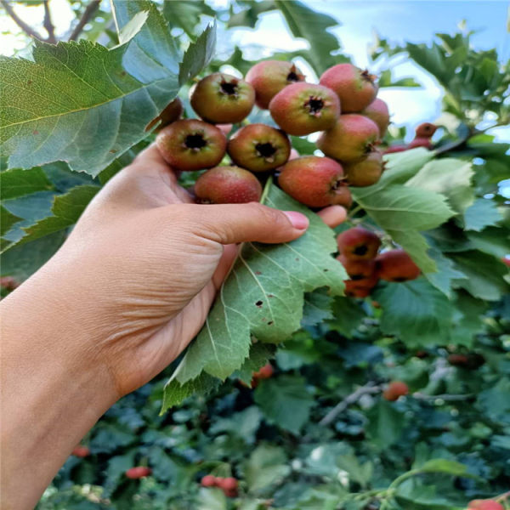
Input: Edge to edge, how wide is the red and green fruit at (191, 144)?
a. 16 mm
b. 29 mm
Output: b
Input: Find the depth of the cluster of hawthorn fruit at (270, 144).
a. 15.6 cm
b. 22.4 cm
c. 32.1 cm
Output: c
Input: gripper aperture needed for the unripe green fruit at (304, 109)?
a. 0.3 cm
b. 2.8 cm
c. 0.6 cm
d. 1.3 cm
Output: b
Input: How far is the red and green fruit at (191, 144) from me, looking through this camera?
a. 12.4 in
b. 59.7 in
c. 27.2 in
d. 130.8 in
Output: a
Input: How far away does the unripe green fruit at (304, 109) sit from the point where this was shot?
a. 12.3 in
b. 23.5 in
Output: a
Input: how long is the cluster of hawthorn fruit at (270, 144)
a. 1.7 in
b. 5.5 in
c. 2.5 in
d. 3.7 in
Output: d
